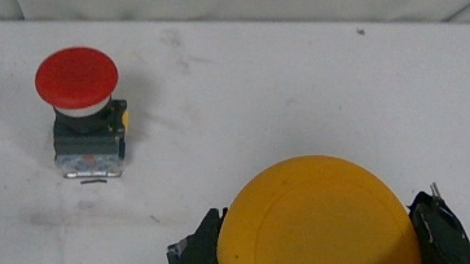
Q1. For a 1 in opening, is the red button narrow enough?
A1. No

